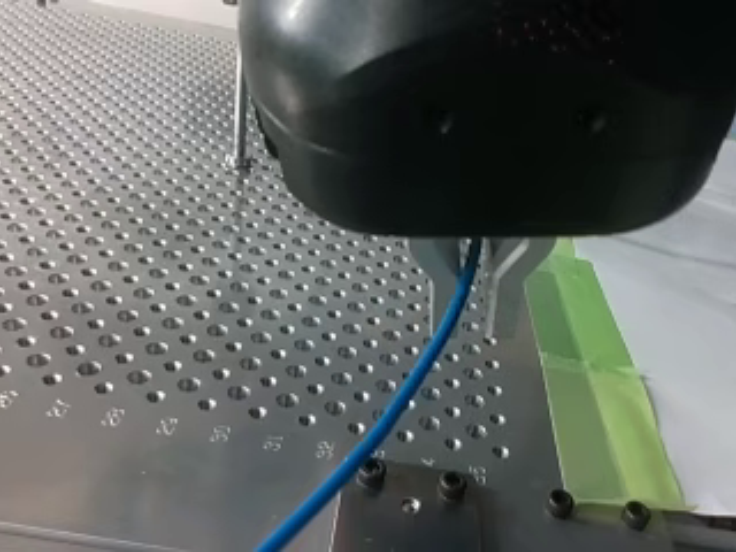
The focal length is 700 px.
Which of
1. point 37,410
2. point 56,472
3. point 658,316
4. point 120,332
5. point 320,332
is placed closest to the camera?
point 56,472

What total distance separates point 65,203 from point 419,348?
22.1cm

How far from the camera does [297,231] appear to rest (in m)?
0.42

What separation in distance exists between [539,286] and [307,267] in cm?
13.7

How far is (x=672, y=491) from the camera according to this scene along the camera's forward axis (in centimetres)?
27.4

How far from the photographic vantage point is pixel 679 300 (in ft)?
1.41

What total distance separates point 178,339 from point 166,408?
0.150 feet

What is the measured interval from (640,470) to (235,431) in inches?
6.51

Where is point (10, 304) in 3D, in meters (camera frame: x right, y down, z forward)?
(-0.157, 0.013, 0.320)

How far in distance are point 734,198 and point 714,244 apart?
17.4 centimetres

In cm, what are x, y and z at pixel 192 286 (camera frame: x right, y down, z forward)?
(-8.7, 0.5, 35.4)

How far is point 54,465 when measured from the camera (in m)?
0.24

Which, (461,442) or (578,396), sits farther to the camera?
(578,396)

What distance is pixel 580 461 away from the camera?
11.09 inches

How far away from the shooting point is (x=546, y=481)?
0.27 meters

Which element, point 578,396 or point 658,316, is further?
point 658,316

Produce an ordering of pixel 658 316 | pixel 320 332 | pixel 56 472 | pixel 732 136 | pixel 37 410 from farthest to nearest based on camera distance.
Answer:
pixel 732 136, pixel 658 316, pixel 320 332, pixel 37 410, pixel 56 472

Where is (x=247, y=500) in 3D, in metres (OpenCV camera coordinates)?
(-0.041, 0.077, 0.242)

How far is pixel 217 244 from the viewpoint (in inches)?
15.64

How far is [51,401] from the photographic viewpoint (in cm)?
27.1

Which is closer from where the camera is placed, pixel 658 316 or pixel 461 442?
pixel 461 442

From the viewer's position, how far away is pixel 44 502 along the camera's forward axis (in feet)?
0.76

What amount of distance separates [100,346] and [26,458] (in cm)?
6.6
